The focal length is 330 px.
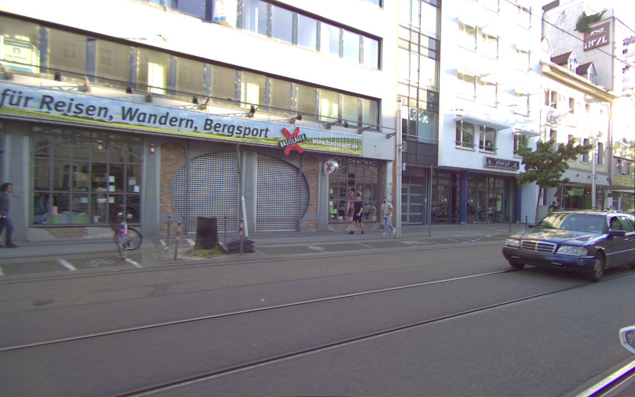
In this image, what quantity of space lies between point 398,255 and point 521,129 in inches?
775

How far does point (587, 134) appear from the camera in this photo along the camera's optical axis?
29.9 metres

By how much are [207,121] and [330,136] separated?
566 cm

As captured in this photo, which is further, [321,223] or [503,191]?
[503,191]

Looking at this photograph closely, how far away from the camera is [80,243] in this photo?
9.54m

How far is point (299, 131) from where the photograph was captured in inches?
576

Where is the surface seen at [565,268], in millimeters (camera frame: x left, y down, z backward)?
(-5681, 1504, -7521)

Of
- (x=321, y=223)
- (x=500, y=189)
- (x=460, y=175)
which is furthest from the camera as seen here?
(x=500, y=189)

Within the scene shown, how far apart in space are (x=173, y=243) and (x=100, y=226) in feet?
12.3

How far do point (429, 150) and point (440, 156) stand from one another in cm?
79

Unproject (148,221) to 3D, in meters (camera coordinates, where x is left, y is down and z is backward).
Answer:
(6.39, 0.73, -12.10)

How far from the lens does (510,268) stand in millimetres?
7409

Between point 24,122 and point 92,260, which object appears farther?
point 24,122

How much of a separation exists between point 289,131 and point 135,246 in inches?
303

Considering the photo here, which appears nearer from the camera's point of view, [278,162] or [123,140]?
[123,140]

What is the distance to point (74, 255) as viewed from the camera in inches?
317

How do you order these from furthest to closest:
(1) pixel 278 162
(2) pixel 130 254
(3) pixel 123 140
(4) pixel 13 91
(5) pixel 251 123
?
(1) pixel 278 162 → (5) pixel 251 123 → (3) pixel 123 140 → (4) pixel 13 91 → (2) pixel 130 254

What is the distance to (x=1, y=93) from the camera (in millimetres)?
9636

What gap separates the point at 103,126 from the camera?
36.1 feet

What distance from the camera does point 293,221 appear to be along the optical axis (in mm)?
15434

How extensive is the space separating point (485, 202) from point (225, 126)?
19999mm

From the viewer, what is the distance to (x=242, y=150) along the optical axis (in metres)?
13.9

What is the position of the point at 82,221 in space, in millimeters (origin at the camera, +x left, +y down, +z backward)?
(8134, 685, -11165)
